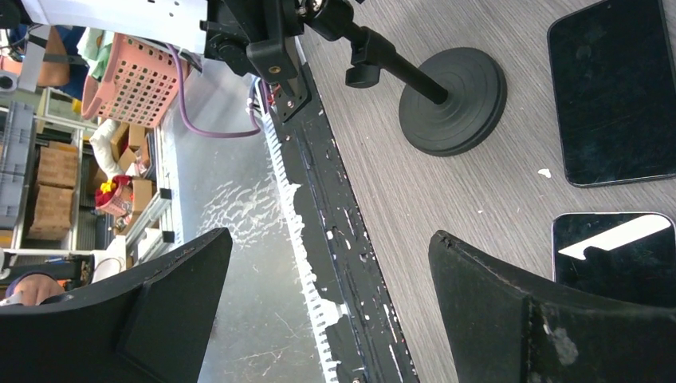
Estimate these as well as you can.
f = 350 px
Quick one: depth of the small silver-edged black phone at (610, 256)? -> Looks like 24.6 cm.
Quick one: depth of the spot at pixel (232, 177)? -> Looks like 64.9 cm.
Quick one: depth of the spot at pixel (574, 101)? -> Looks like 27.6 cm.
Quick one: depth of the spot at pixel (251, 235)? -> Looks like 57.5 cm.
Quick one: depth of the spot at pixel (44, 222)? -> Looks like 312.8 cm.
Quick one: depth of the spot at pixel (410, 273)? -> Looks like 36.6 cm.
